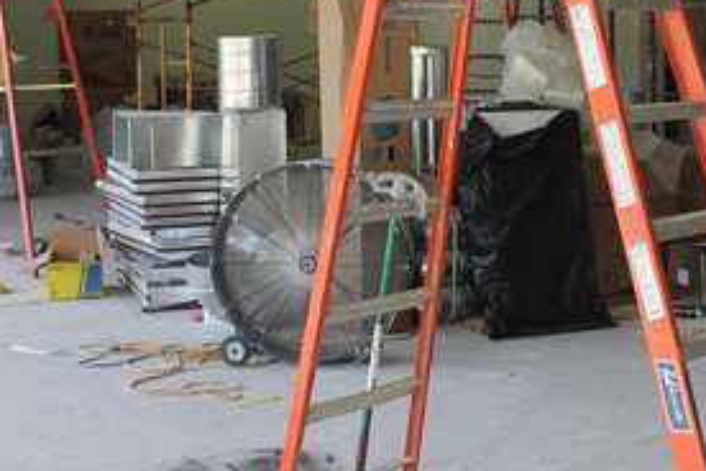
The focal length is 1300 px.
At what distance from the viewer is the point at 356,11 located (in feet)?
21.4

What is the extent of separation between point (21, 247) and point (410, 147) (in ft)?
10.3

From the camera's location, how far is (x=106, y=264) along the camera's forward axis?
22.7 feet

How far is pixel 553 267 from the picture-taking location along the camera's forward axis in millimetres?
6019

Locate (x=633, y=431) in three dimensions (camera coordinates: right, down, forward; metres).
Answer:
(0.96, 0.67, 4.46)

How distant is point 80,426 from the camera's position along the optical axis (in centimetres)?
470

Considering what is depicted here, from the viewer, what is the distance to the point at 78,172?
1272 centimetres

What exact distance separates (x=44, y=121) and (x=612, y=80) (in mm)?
12159

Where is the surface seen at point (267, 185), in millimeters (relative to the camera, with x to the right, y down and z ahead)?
(-352, -208, 5407)

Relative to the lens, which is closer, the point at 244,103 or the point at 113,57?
the point at 244,103

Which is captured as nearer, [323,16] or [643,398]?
[643,398]

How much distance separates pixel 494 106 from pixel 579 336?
3.94 feet

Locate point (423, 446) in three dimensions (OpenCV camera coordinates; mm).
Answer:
(234, 693, 4335)

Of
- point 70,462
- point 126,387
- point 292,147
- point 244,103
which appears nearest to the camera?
point 70,462

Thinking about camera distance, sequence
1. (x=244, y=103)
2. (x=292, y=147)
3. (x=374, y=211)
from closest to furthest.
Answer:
1. (x=374, y=211)
2. (x=244, y=103)
3. (x=292, y=147)

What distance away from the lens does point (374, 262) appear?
5.67m

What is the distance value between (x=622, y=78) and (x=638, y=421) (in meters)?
8.20

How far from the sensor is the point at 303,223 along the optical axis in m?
5.42

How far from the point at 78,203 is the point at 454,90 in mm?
7974

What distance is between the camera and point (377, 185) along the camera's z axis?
11.9 feet

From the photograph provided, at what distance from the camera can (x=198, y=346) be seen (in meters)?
5.77

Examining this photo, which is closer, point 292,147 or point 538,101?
point 538,101

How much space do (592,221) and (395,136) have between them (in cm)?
108
